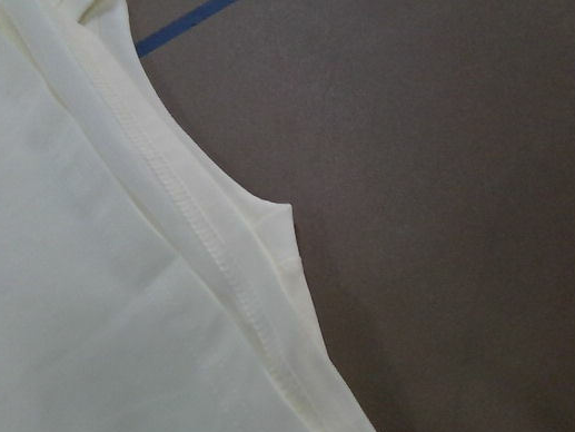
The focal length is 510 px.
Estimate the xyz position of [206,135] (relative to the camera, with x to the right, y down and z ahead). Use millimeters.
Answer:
(-37, -36, 233)

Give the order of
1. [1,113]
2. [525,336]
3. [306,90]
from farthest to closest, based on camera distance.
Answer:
[1,113]
[306,90]
[525,336]

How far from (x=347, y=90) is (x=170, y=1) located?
0.377 ft

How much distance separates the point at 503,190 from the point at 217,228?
0.112 meters

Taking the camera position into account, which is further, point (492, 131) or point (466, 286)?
point (492, 131)

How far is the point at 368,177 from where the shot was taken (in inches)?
8.19

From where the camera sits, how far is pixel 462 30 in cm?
22.8

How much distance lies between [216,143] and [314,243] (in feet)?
0.220

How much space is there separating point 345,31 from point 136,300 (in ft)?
0.500

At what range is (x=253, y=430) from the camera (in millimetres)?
171

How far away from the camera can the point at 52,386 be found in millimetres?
193

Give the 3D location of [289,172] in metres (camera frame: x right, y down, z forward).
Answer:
(0.001, -0.019, 0.217)

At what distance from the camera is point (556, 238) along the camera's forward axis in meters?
0.183

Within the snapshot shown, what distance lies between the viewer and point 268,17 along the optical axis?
254 mm

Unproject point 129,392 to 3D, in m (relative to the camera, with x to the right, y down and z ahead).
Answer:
(-0.057, 0.063, 0.188)

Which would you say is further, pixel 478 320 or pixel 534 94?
pixel 534 94

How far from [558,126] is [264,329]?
14.0 cm

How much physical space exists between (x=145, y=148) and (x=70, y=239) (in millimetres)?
49

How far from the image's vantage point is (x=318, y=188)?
0.691 feet

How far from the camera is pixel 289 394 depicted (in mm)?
174

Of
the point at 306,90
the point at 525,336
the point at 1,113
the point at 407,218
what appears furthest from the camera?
the point at 1,113

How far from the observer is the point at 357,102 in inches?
8.81

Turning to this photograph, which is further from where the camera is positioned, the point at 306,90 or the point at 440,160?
the point at 306,90
